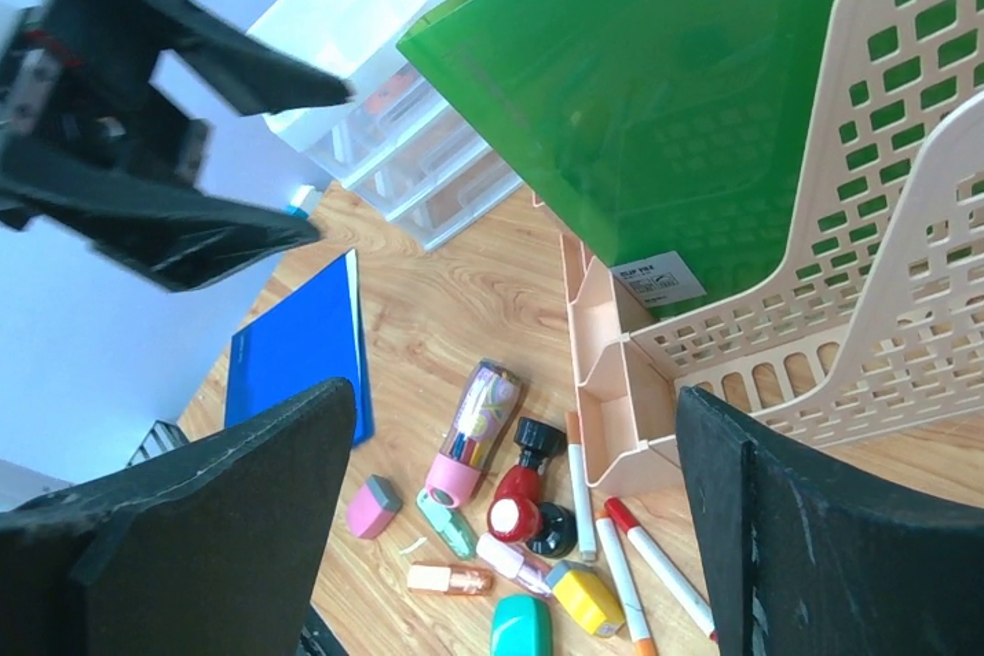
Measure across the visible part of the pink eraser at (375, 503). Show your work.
Physical size ≈ 5.9 cm
Endpoints: (351, 533), (391, 485)
Size in pixels = sqrt((391 - 351)^2 + (533 - 485)^2) = 62 px
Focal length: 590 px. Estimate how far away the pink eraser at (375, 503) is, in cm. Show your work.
Depth = focal length * physical size / size in pixels = 590 * 5.9 / 62 = 56.1 cm
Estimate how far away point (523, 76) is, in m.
0.278
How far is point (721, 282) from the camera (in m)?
0.444
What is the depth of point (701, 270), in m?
0.429
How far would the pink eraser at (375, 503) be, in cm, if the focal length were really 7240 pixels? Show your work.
Depth = focal length * physical size / size in pixels = 7240 * 5.9 / 62 = 689.0 cm
